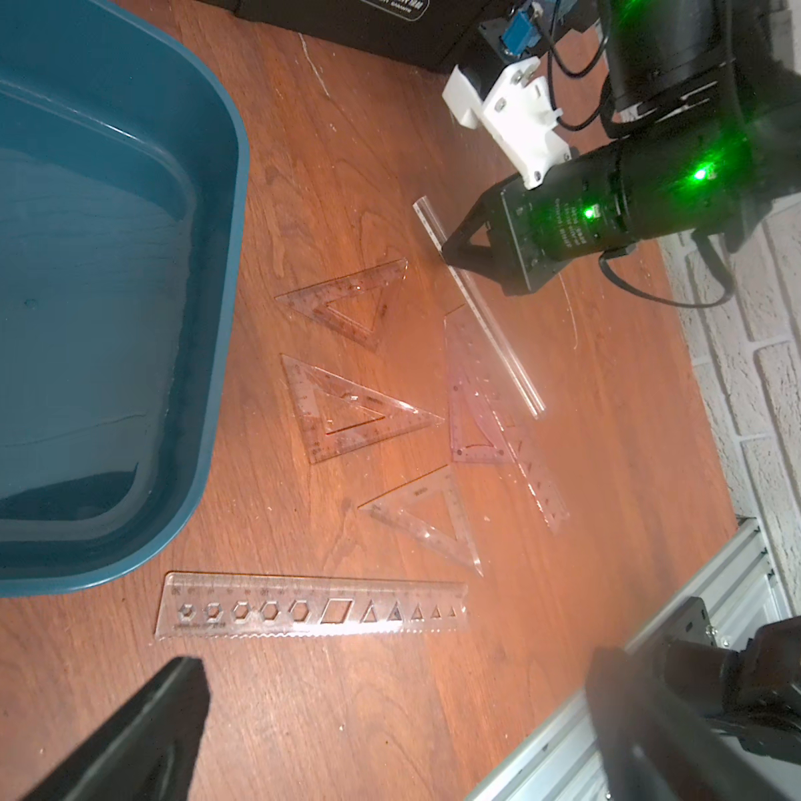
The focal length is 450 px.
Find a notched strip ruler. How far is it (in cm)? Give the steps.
Location: (462, 326)
Endpoints: (451, 312), (561, 527)
Size in pixels = √((561 − 451)² + (527 − 312)²) = 242 px
Actual size ≈ 20.7 cm
Distance = focal length × actual size ÷ size in pixels = 450 × 20.7 ÷ 242 = 38.5 cm
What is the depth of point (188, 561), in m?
0.247
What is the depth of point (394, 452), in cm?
32.9
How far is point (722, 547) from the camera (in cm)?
56.9
